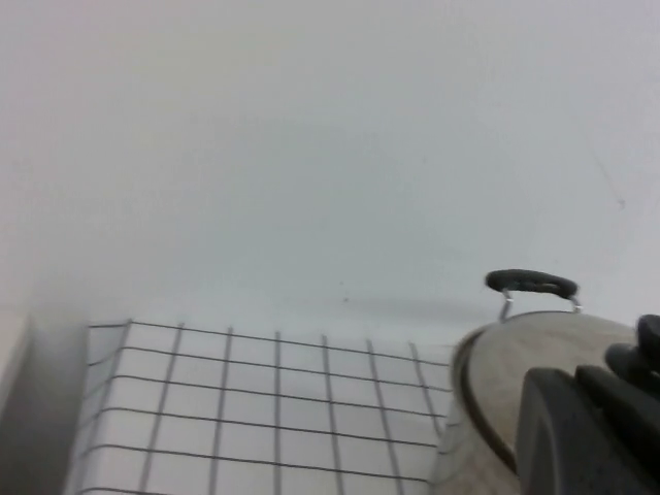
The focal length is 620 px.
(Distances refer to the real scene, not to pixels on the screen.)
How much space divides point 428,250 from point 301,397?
0.629ft

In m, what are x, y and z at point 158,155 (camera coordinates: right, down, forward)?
(-0.144, -0.091, 0.539)

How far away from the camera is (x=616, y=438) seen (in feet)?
0.282

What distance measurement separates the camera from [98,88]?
19.76 inches

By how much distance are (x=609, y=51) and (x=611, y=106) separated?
0.169ft

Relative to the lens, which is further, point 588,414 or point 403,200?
point 403,200

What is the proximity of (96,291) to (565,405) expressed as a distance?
56.7cm

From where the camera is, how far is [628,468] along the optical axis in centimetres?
7.8

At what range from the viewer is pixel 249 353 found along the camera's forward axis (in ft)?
2.046

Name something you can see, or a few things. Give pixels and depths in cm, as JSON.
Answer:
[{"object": "lid", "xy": [526, 351], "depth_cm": 46.5}]

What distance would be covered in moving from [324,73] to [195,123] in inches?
4.57

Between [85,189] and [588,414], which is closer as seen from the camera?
[588,414]

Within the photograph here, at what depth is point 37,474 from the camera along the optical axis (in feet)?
2.280

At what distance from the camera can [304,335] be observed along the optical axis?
2.175 feet

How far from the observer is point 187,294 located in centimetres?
61.6

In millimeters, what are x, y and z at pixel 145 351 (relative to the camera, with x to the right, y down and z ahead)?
(-170, 84, 593)

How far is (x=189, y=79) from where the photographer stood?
1.678 ft
